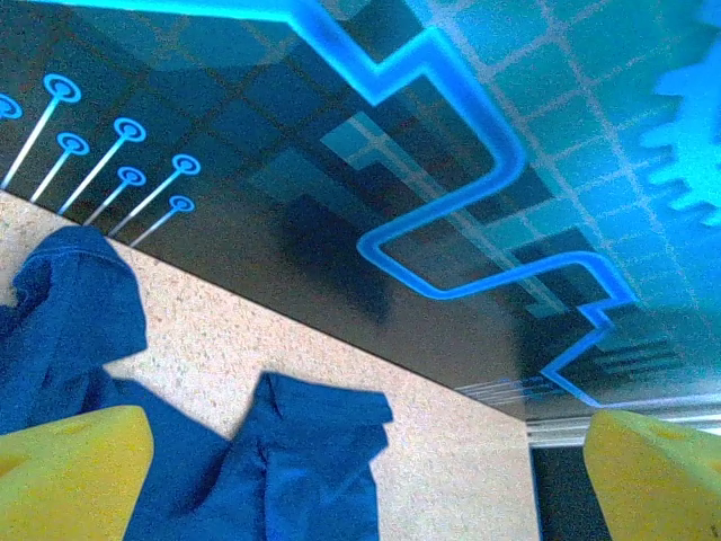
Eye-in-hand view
### The surface at (639, 475) is how far from the camera? A rough figure will do.
8 centimeters

### The surface at (454, 218) and the surface at (272, 476): distance? A rough figure will do.
27 centimeters

### How far from the surface at (595, 267) is the surface at (252, 198)? A rough figure will do.
28 centimeters

### Find the depth of the surface at (454, 218). A rough figure will do.
31 centimeters

### 17 centimeters — is the surface at (595, 267) closer than that to the camera?
no

### Tell me how far into the scene the surface at (624, 262) sits, measured from the camera. A rough figure will do.
35 centimeters

### Length of the straight line joining the surface at (639, 475) and the surface at (624, 262)? A rough figure will do.
32 centimeters

### Depth-wise, which is further back, the surface at (495, 264) or the surface at (252, 198)?
the surface at (495, 264)

